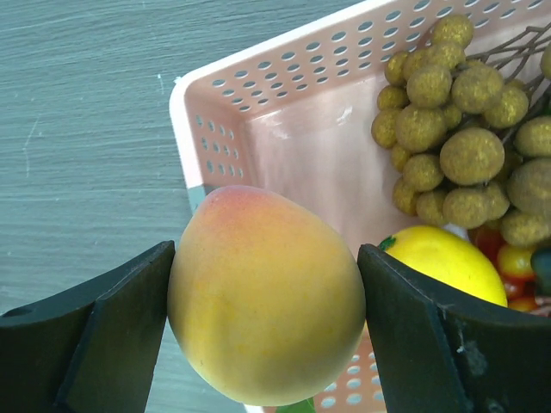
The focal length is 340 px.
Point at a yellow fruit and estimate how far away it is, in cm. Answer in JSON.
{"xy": [267, 296], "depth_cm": 10.6}
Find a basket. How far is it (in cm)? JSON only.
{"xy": [274, 116], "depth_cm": 26.1}
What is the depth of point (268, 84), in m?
0.22
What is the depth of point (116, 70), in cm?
30.4
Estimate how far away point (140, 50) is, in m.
0.30
